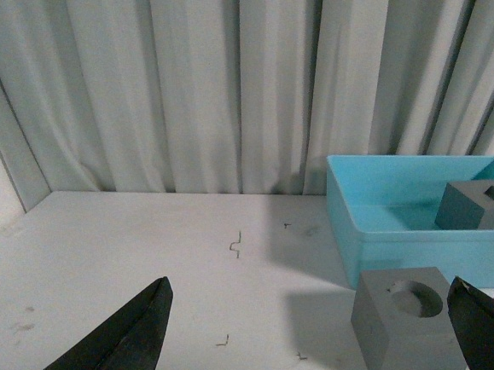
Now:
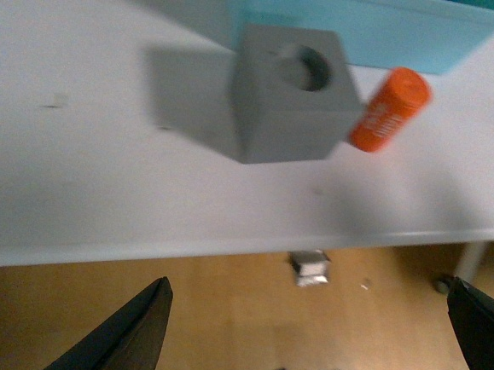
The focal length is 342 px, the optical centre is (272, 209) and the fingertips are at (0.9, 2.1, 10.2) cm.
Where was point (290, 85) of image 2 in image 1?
[407, 314]
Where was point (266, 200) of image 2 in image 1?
out of view
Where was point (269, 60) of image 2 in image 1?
[385, 295]
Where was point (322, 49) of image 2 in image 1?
[426, 282]
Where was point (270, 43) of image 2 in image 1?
[383, 283]
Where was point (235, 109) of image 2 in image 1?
[360, 337]
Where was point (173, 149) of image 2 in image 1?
out of view
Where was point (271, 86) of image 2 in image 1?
[390, 316]
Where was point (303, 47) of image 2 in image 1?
[411, 282]
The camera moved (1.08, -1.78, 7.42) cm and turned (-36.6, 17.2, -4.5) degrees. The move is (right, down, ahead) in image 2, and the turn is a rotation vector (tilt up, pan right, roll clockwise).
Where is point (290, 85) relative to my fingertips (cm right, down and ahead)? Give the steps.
Same point in image 1: (407, 314)
Lens distortion: small
Without the rotation = (407, 314) rotated by (36.6, -17.2, 4.5) degrees = (296, 93)
Disparity in y = 93 - 85 = 8 px, too small to triangulate
Depth by eye ≈ 26.4 cm
Right of the camera = (x - centre x) · depth / focal length = (290 - 272) · 26.4 / 342 = 1.4 cm
Down from the camera = (y - centre y) · depth / focal length = (85 - 209) · 26.4 / 342 = -9.6 cm
Offset = (right, down, depth) - fingertips = (1.4, -9.6, 26.4) - (0.9, 2.1, 10.2) = (0.5, -11.7, 16.2) cm
Would the fingertips close on that exact spot? no
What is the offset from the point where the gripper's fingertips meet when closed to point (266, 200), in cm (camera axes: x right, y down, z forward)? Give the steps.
Same point in image 1: out of view, so can't triangulate
Depth by eye ≈ 31.2 cm
Right of the camera = (x - centre x) · depth / focal length = (266 - 272) · 31.2 / 342 = -0.5 cm
Down from the camera = (y - centre y) · depth / focal length = (200 - 209) · 31.2 / 342 = -0.8 cm
Offset = (right, down, depth) - fingertips = (-0.5, -0.8, 31.2) - (0.9, 2.1, 10.2) = (-1.4, -2.9, 21.0) cm
Would the fingertips close on that exact spot? no
